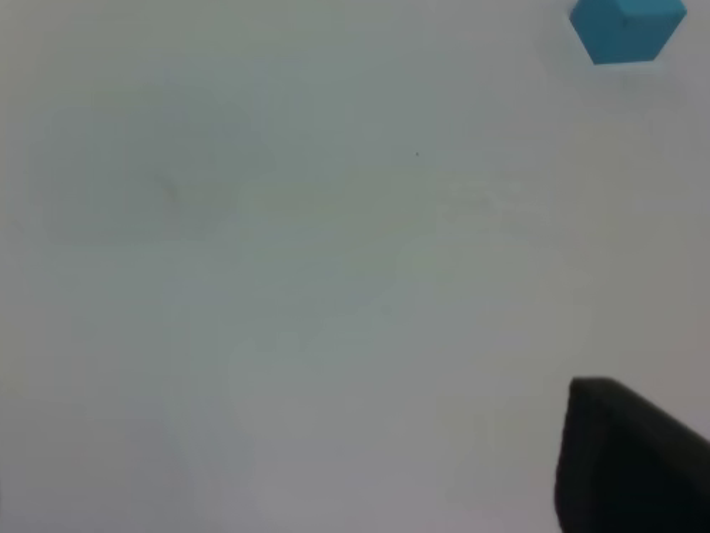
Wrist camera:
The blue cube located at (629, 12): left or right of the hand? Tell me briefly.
For alignment with the blue cube located at (629, 12), the direction of travel is right.

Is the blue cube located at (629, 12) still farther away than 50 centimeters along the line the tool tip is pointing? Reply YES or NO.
NO

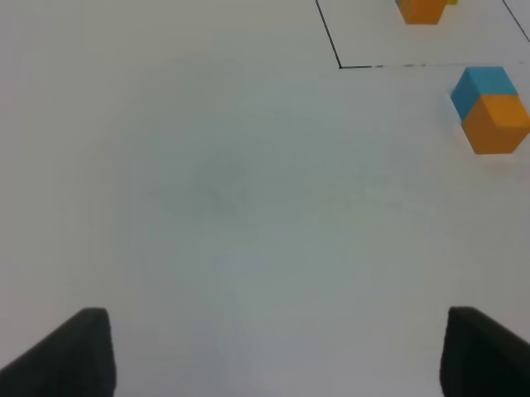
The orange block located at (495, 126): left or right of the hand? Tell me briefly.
For alignment with the orange block located at (495, 126), the direction of travel is right.

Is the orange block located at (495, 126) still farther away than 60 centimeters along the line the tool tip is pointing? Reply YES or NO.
NO

